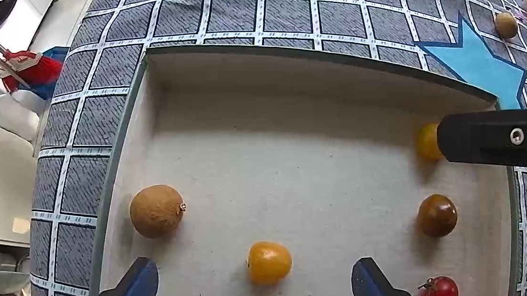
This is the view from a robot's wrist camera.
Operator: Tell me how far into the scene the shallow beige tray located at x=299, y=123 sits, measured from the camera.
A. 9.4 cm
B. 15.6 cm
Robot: B
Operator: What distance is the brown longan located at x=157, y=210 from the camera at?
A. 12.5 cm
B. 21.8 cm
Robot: A
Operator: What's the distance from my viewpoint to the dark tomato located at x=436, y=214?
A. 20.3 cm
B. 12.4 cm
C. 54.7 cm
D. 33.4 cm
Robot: B
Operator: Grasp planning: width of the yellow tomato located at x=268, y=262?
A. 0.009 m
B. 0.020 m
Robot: B
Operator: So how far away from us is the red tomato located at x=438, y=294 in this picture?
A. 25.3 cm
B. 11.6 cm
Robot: B
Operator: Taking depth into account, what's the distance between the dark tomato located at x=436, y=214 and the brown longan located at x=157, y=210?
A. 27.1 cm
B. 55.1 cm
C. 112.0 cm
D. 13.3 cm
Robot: D
